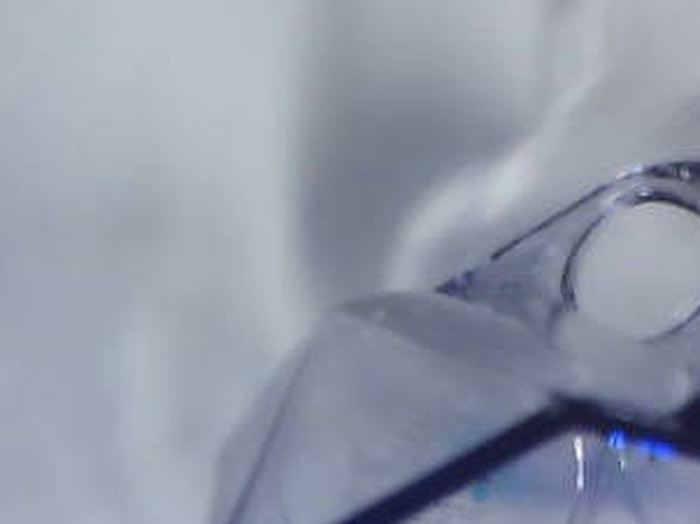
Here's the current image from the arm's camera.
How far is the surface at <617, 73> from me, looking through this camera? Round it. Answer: About 30 centimeters
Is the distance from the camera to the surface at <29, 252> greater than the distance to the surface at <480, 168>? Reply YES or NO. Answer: NO
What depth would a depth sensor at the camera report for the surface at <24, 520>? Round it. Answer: About 20 centimeters
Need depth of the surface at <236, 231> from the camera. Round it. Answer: About 23 centimeters
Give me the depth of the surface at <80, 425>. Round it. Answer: About 21 centimeters
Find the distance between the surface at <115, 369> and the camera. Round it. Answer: About 21 centimeters
